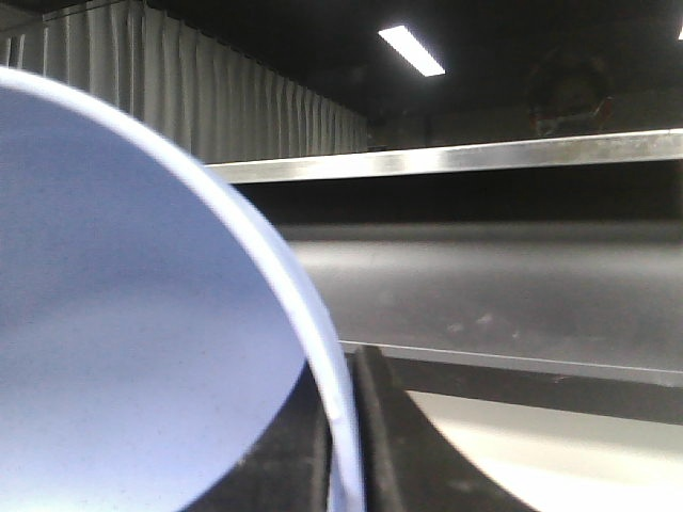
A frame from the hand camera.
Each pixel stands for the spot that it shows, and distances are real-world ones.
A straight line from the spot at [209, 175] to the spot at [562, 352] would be 23.9 centimetres long.
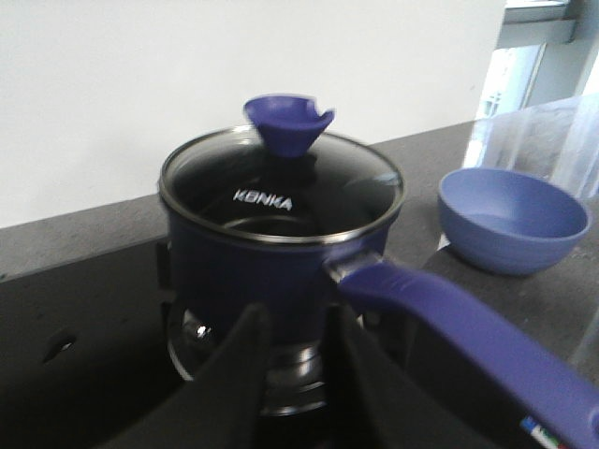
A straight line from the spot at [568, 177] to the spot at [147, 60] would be 61.4 centimetres long.
